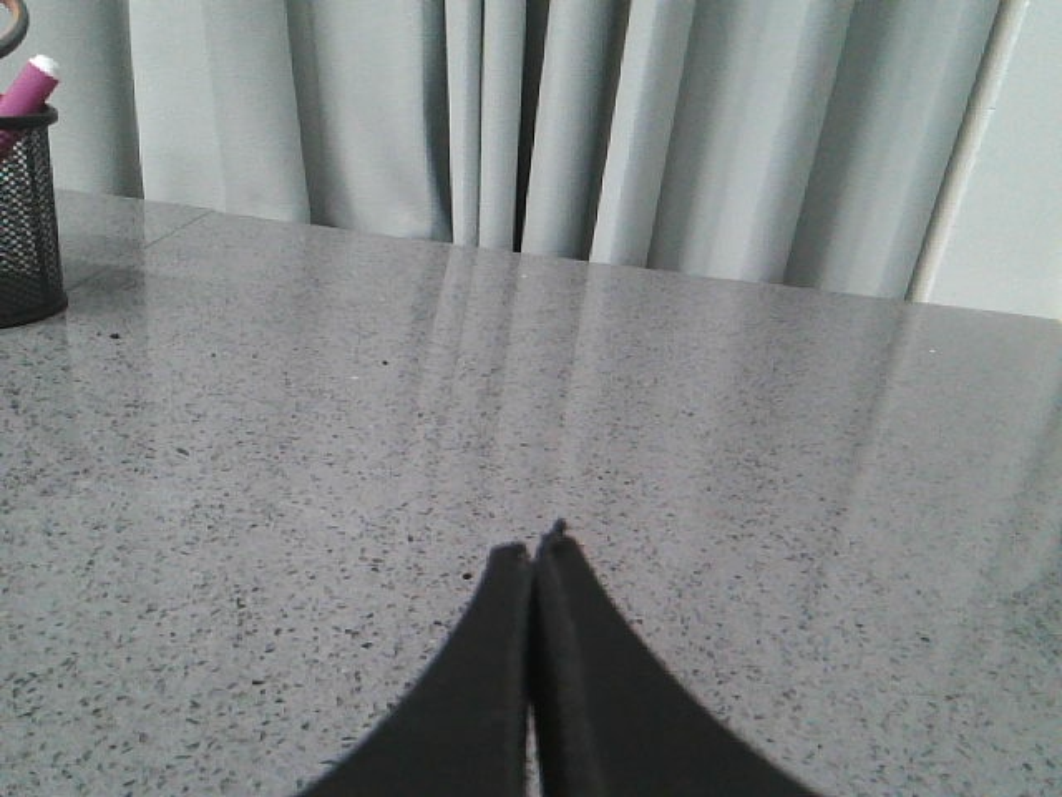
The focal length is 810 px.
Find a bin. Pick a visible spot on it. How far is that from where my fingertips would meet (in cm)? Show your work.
Where the fingertips would meet: at (542, 602), depth ≈ 11.7 cm
Bin: at (29, 216), depth ≈ 39.3 cm
Ahead = object depth - fingertip depth = 39.3 - 11.7 = 27.6 cm
Right of the fingertips ≈ -24.4 cm
Down from the fingertips ≈ -11.1 cm
Distance = √(ahead² + right² + down²) = √(27.6² + (-24.4)² + (-11.1)²) = 38.5 cm
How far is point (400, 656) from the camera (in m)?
0.226
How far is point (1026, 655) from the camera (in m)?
0.263
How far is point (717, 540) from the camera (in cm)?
30.1
